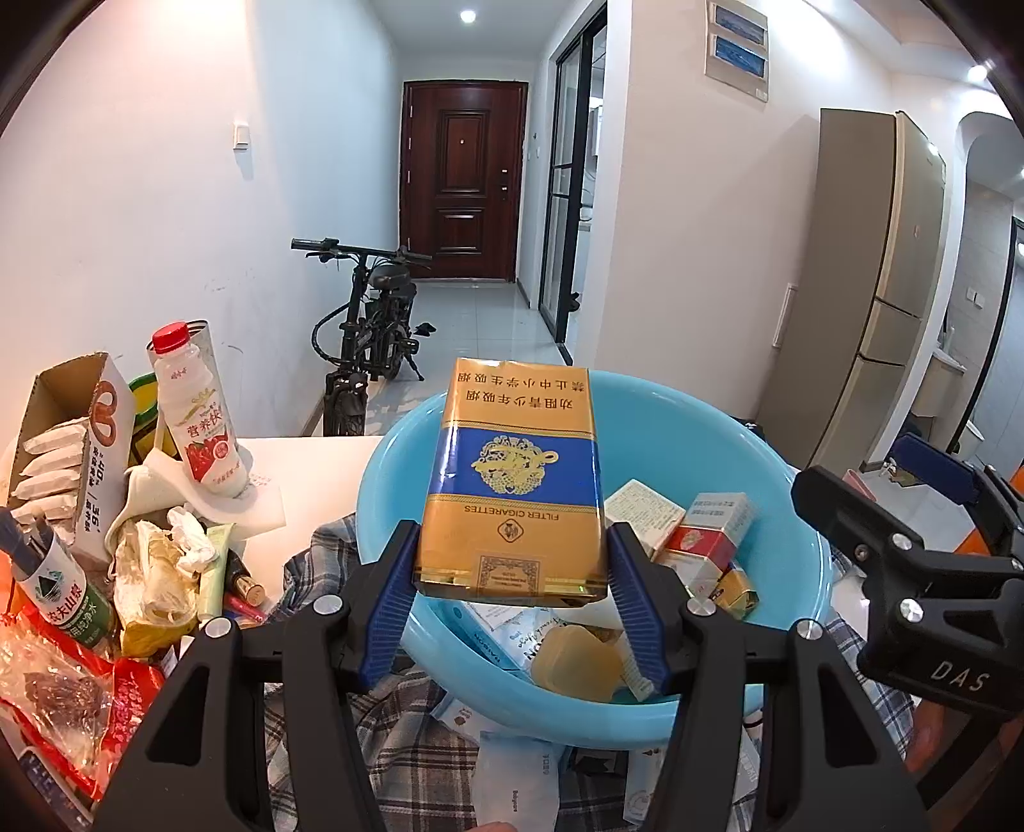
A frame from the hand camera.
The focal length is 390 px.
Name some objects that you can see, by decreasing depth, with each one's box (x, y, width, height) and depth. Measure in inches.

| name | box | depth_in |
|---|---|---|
| brown wooden door | [400, 81, 127, 200] | 117.9 |
| black bicycle | [291, 238, 145, 198] | 62.0 |
| light blue plastic basin | [357, 371, 474, 378] | 13.0 |
| plastic water bottle | [152, 322, 96, 175] | 10.9 |
| red white cigarette box | [665, 493, 90, 80] | 10.0 |

